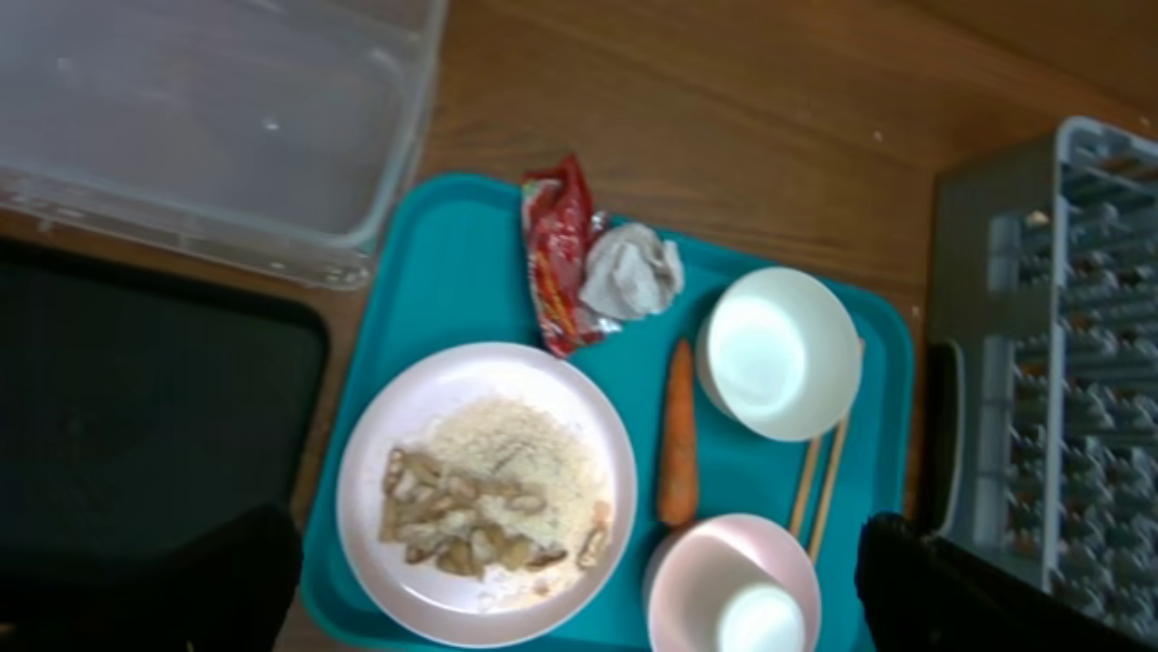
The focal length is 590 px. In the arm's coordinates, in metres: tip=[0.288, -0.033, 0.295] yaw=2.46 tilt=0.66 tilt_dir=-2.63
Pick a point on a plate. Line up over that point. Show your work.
Plate: at (440, 605)
Spot straight below the gripper: (452, 447)
Gap right in the image ≈ -0.004 m
Gap up in the image ≈ -0.097 m
Image right, in the arm's axes = (cos(yaw), sin(yaw)) = (cos(2.46), sin(2.46)) = (-0.777, 0.630)
Image up, in the arm's axes = (-sin(yaw), cos(yaw)) = (-0.630, -0.777)
Move = gap right · image right + gap up · image up = -0.004 · (-0.777, 0.630) + (-0.097) · (-0.630, -0.777) = (0.064, 0.073) m
New position = tip + move = (0.288, -0.033) + (0.064, 0.073) = (0.352, 0.040) m
Length of the move = √(0.064² + 0.073²) = 0.097 m
Lined up to begin with (within 0.02 m)? 0.097 ≥ 0.02, so no
